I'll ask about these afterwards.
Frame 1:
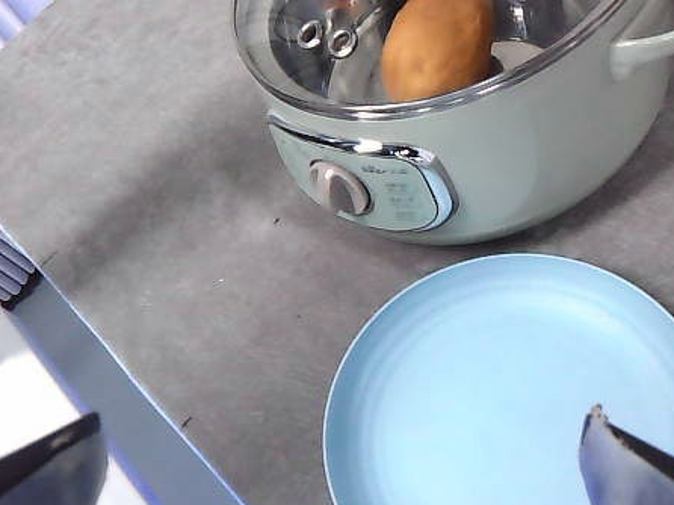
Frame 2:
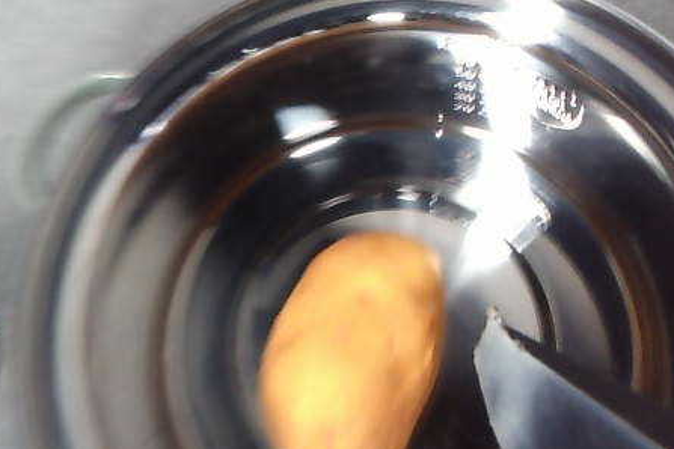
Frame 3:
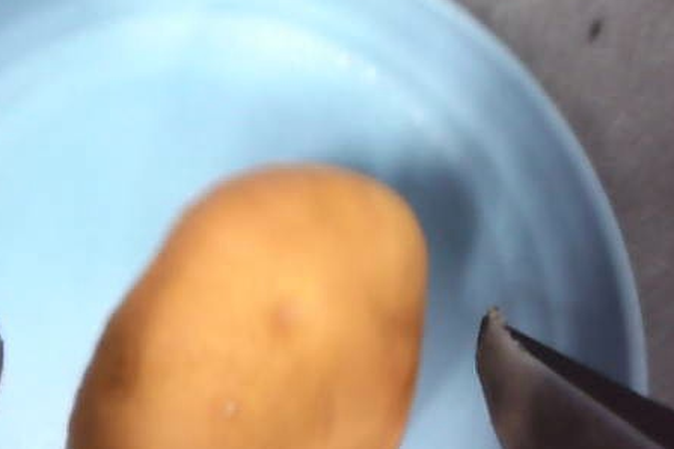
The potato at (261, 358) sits 2.3 centimetres from the gripper's fingertips.
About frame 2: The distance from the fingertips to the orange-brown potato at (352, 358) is 10.1 centimetres.
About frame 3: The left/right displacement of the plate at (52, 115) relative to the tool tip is 5.0 centimetres left.
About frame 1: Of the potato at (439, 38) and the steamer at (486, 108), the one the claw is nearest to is the steamer.
